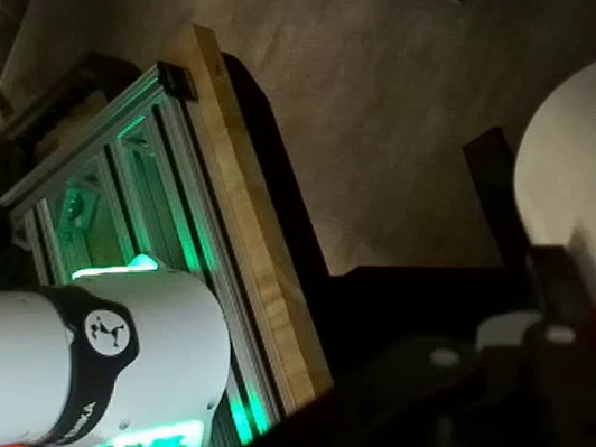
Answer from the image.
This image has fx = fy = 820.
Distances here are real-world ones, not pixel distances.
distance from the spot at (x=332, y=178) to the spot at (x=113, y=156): 104.6 cm
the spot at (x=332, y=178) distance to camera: 184.3 cm
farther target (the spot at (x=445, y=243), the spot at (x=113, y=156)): The spot at (x=445, y=243)
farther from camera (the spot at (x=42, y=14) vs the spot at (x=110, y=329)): The spot at (x=42, y=14)
